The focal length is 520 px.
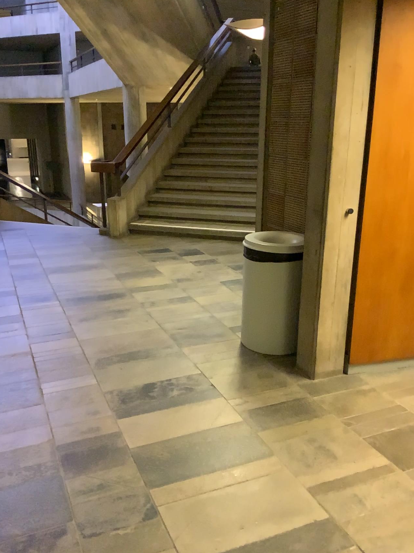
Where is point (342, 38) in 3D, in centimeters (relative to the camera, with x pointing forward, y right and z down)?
(257, 67, -118)

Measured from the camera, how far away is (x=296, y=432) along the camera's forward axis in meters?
2.52

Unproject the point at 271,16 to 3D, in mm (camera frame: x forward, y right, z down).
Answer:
(3716, 464, -1862)

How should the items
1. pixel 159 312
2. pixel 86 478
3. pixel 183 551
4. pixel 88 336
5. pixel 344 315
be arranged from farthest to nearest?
pixel 159 312 > pixel 88 336 > pixel 344 315 > pixel 86 478 > pixel 183 551

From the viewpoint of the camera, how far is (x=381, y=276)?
2.98m

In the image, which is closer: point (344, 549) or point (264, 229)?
point (344, 549)

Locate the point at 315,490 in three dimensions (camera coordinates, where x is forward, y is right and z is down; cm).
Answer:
(212, 44, 87)

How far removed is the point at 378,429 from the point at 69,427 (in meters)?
1.52

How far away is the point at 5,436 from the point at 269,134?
8.52 feet

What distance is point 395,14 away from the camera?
8.52 feet

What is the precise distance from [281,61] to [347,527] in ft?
9.62

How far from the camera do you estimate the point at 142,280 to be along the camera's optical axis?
4.79m

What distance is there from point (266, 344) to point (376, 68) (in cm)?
172

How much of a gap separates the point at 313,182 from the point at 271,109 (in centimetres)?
117

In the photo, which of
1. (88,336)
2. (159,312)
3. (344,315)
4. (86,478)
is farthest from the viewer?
(159,312)

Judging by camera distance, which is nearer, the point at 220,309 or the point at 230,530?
the point at 230,530

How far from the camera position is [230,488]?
2122 millimetres

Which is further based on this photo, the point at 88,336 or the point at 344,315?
the point at 88,336

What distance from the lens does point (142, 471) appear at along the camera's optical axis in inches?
87.2

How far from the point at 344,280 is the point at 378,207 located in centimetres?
44

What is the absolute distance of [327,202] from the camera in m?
2.74

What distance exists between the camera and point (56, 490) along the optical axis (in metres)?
2.10

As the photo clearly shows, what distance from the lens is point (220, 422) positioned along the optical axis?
2.60 m
